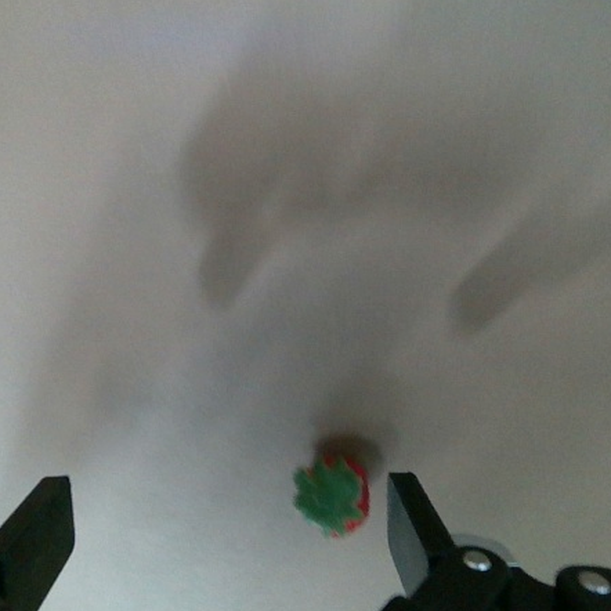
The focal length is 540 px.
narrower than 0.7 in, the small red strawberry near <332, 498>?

No.

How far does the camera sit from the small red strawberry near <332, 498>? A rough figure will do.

Around 8 in.

